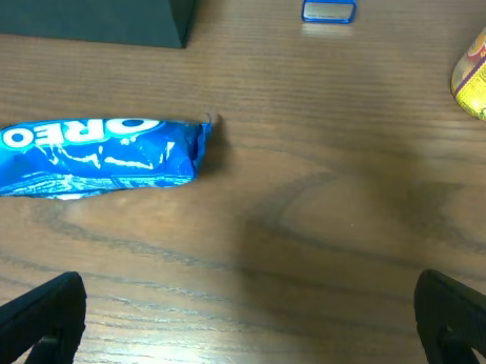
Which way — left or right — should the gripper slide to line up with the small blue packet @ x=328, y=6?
right
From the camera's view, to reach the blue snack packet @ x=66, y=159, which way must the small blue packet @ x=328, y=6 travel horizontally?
left
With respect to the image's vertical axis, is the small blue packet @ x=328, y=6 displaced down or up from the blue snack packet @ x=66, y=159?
up
